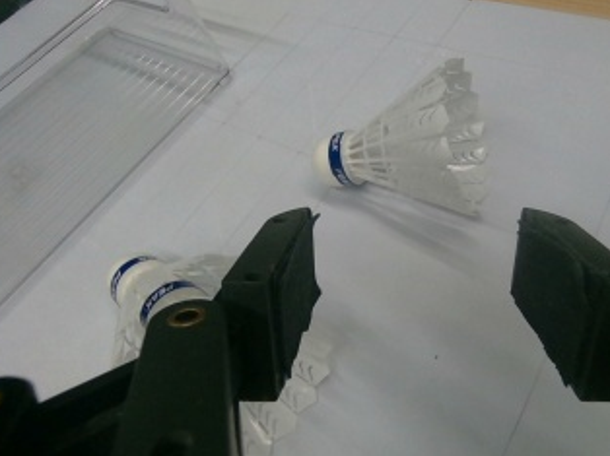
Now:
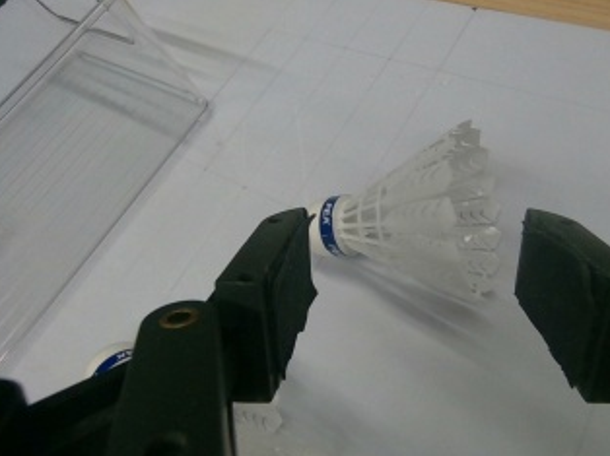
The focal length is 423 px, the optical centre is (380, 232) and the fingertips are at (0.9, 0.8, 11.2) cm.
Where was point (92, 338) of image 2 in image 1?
[110, 261]
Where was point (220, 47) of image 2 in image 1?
[242, 26]
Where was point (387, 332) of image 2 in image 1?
[387, 251]
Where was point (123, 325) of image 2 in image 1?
[141, 247]
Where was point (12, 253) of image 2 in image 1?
[39, 190]
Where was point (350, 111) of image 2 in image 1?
[358, 77]
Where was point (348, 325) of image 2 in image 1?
[352, 245]
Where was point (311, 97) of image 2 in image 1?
[323, 67]
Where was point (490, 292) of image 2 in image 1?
[477, 215]
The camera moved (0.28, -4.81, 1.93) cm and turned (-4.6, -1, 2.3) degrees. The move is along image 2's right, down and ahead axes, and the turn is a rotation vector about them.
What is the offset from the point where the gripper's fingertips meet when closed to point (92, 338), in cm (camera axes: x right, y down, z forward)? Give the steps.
Match in image 1: (110, 261)
Lens distortion: small
Corrected for the turn = (110, 261) rotated by (4.6, 1, -2.3) degrees = (122, 237)
Disparity in y = 237 − 338 = -101 px
Pixels from centre = 237 − 232 = 5 px
Depth = (focal length × move down − pixels from centre × move ahead) / disparity = (423 × (-4.81) − 5 × 1.93) / (-101) = (-2034.63 − 9.65) / (-101) = -2044.28 / (-101) = 20.2 cm
Right of the camera ≈ -13.9 cm
Down from the camera ≈ 5.1 cm
Offset = (right, down, depth) − fingertips = (-13.9, 5.1, 20.2) − (0.9, 0.8, 11.2) = (-14.8, 4.3, 9.0) cm
Would closing now pinch that exact spot? no
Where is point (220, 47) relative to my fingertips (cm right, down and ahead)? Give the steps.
Match in image 1: (242, 26)
Lens distortion: small
Corrected for the turn = (242, 26) rotated by (4.6, 1, -2.3) degrees = (235, -11)
Disparity in y = -11 − 47 = -58 px
Pixels from centre = -11 − 232 = -243 px
Depth = (focal length × move down − pixels from centre × move ahead) / disparity = (423 × (-4.81) − (-243) × 1.93) / (-58) = (-2034.63 − (-468.99)) / (-58) = -1565.64 / (-58) = 27.0 cm
Right of the camera ≈ -10.3 cm
Down from the camera ≈ -11.9 cm
Offset = (right, down, depth) − fingertips = (-10.3, -11.9, 27.0) − (0.9, 0.8, 11.2) = (-11.2, -12.7, 15.8) cm
Would closing now pinch that exact spot? no
